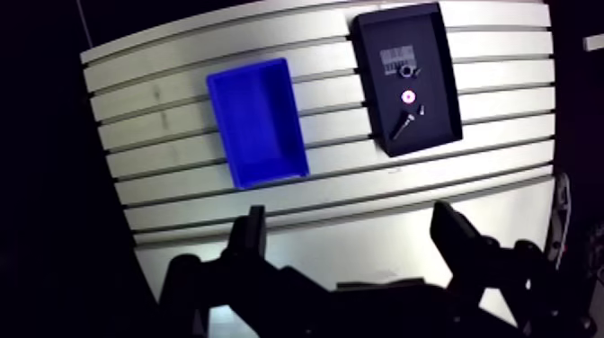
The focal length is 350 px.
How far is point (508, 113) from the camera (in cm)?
49.1
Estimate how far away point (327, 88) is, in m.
0.486
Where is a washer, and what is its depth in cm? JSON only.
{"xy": [406, 97], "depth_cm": 47.9}
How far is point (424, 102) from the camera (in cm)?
48.4
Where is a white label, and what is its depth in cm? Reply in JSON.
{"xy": [395, 57], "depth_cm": 46.3}
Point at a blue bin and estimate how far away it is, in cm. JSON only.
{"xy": [255, 121], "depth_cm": 49.8}
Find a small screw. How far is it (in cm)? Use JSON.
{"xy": [420, 111], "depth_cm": 48.4}
